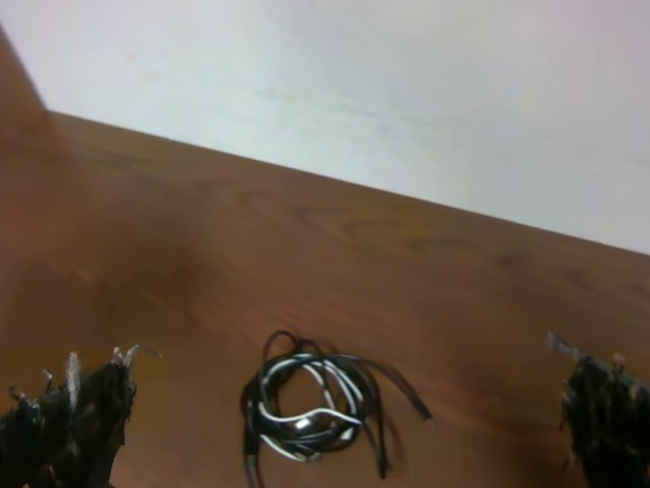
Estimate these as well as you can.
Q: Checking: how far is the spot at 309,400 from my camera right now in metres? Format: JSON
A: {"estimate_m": 0.503}
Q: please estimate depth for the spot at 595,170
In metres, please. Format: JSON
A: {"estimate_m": 0.576}
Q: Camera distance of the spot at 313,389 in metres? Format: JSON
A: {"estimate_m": 0.512}
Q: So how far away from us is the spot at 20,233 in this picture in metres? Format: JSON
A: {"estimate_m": 0.729}
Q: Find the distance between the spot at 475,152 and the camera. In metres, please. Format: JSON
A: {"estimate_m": 0.637}
